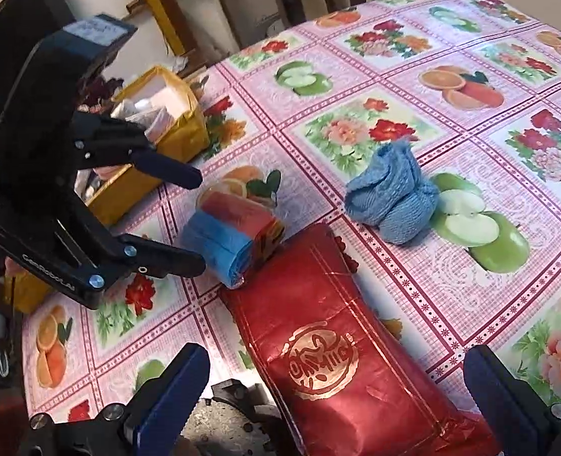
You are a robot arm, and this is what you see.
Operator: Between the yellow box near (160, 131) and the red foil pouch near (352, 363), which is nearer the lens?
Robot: The red foil pouch, by the look of it.
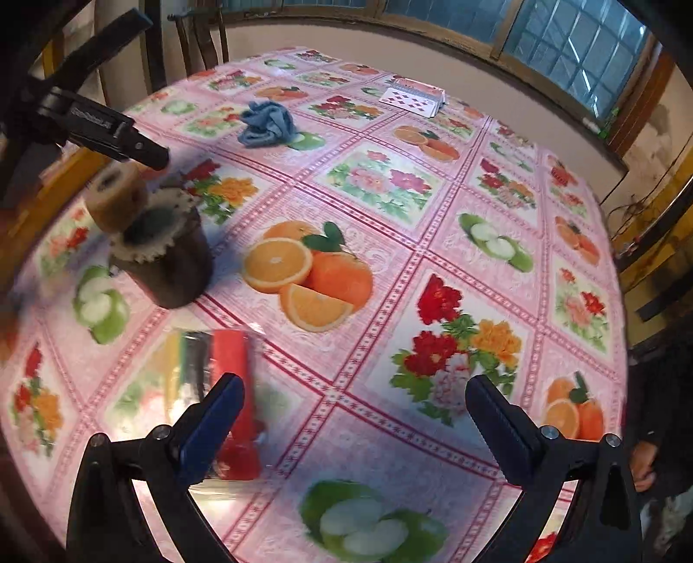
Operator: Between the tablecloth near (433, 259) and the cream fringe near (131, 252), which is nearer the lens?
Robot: The cream fringe, by the look of it.
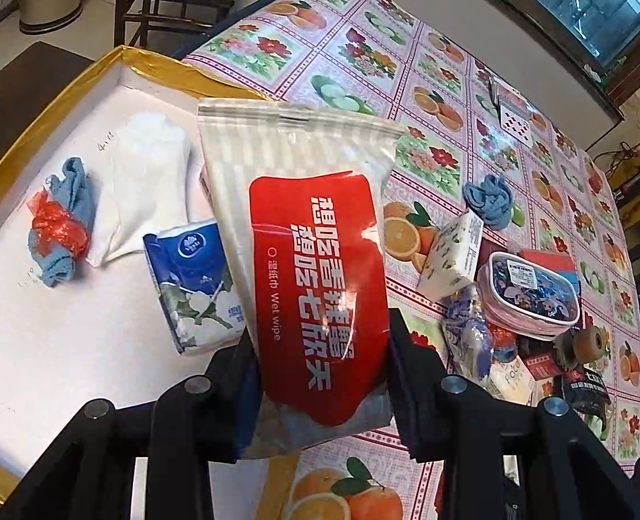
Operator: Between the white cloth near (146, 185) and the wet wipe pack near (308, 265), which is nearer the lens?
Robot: The wet wipe pack, by the look of it.
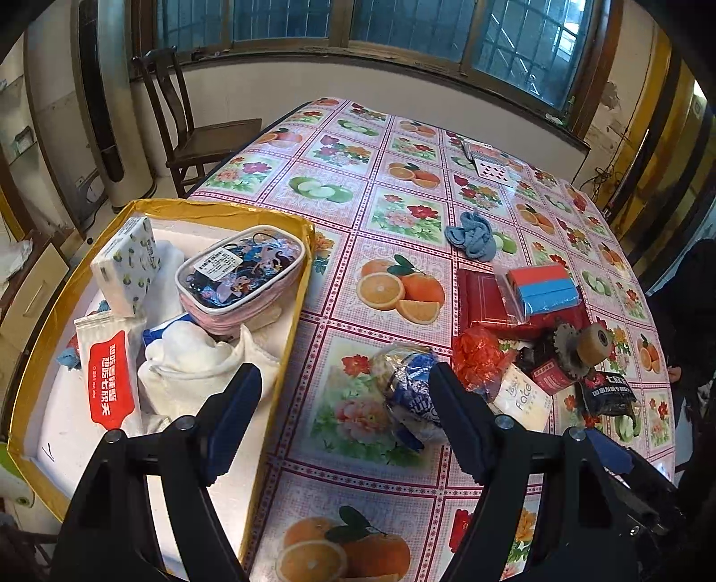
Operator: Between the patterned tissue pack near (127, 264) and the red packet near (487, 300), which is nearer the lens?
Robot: The patterned tissue pack, by the look of it.
